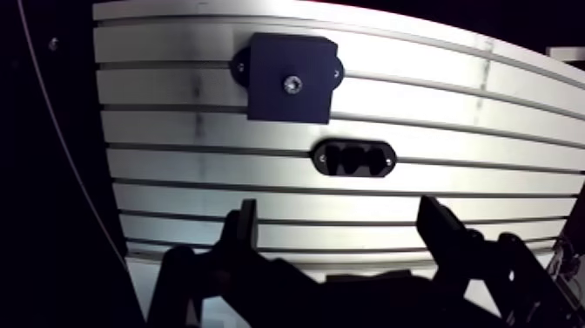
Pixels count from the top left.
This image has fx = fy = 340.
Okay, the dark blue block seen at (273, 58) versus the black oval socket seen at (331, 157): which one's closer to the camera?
the dark blue block

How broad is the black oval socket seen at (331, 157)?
4.2 centimetres

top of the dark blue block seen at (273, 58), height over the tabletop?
7.2 centimetres

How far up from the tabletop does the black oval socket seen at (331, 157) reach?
3.5 centimetres

